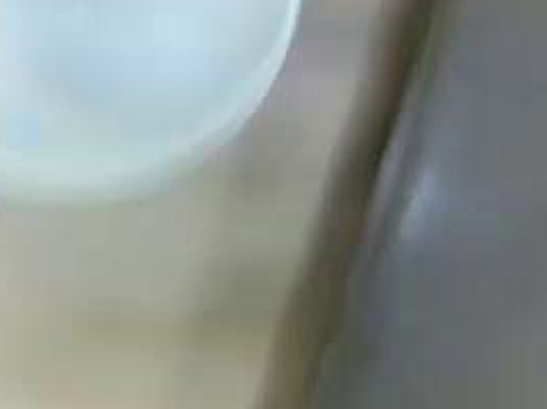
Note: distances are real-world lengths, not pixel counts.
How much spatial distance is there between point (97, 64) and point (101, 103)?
0.040ft

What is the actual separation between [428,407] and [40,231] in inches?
5.95

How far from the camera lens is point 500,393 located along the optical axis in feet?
0.877

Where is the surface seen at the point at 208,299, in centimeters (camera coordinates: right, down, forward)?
(-2.1, 3.1, 24.3)

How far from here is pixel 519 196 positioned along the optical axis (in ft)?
0.827

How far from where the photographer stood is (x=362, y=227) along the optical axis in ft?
0.806

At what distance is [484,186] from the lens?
24.9cm

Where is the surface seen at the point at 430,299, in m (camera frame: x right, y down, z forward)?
(0.055, 0.032, 0.254)

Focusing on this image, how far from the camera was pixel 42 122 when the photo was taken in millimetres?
223

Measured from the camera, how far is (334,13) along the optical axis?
0.759ft

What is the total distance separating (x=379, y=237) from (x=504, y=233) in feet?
0.153

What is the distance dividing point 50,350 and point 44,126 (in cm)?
7.5

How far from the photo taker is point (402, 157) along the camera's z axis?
242mm

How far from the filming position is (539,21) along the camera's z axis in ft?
0.791

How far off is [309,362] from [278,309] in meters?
0.023

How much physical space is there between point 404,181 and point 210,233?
0.215 ft

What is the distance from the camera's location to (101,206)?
0.231 metres

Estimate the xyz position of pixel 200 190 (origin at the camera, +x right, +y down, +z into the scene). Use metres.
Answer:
(-0.023, -0.005, 0.235)
